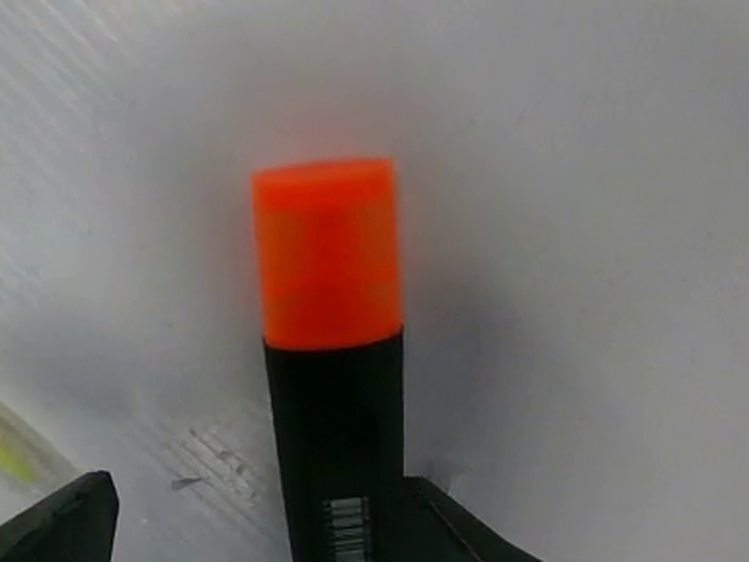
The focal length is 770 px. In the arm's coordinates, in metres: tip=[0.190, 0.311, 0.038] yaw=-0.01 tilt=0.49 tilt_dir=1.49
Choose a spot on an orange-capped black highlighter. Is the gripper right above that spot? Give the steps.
Orange-capped black highlighter: pixel (332, 441)
Where the gripper would land: (253, 442)
Gap right in the picture ≈ 0.017 m
Gap up in the picture ≈ 0.007 m
Picture right, in the arm's axes = (cos(yaw), sin(yaw)) = (cos(-0.01), sin(-0.01)) = (1.000, -0.010)
Picture up, in the arm's axes = (-sin(yaw), cos(yaw)) = (0.010, 1.000)
Move = gap right * picture right + gap up * picture up = 0.017 * (1.000, -0.010) + 0.007 * (0.010, 1.000) = (0.017, 0.007) m
Target = tip + move = (0.190, 0.311) + (0.017, 0.007) = (0.207, 0.318) m
Length of the move = sqrt(0.017^2 + 0.007^2) = 0.018 m
Lined up (within 0.02 m)? 0.018 < 0.02, so yes
